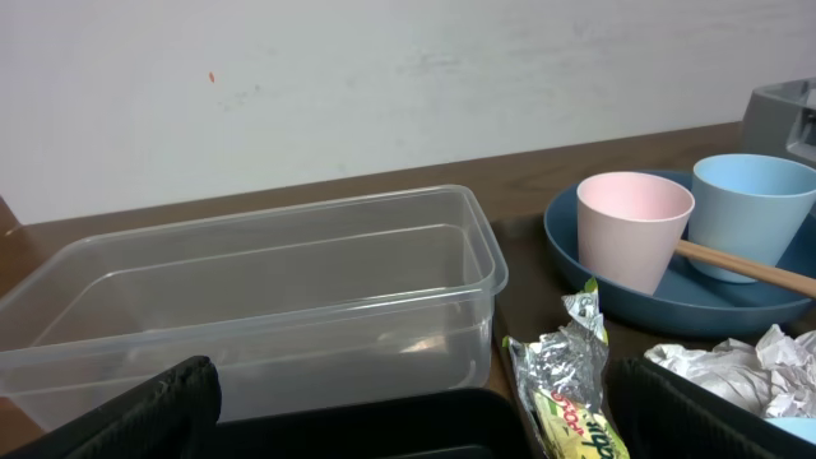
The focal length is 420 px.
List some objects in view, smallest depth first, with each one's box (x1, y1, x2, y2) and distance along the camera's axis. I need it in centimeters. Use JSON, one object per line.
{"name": "crumpled white tissue", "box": [645, 325, 816, 418], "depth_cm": 21.4}
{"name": "black tray", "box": [201, 389, 532, 459], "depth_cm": 23.6}
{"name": "wooden stick", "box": [676, 240, 816, 298], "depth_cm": 24.9}
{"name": "crumpled snack wrapper", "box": [504, 279, 629, 459], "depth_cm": 25.4}
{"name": "pink cup", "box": [578, 172, 695, 295], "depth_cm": 27.0}
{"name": "light blue cup", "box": [688, 154, 816, 283], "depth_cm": 28.1}
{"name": "blue plate", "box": [544, 171, 816, 338], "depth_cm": 31.7}
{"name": "clear plastic container", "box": [0, 186, 507, 430], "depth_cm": 36.9}
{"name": "gray plastic device", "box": [742, 78, 816, 168], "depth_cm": 40.2}

